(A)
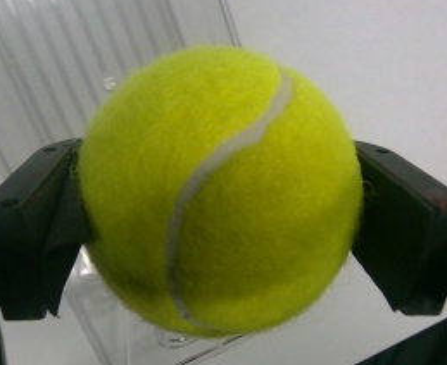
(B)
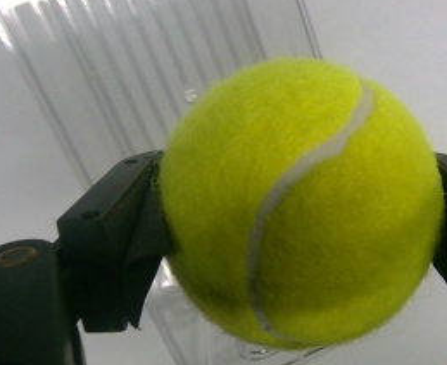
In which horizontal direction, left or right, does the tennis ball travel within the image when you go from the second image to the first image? left
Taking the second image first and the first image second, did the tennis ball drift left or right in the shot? left
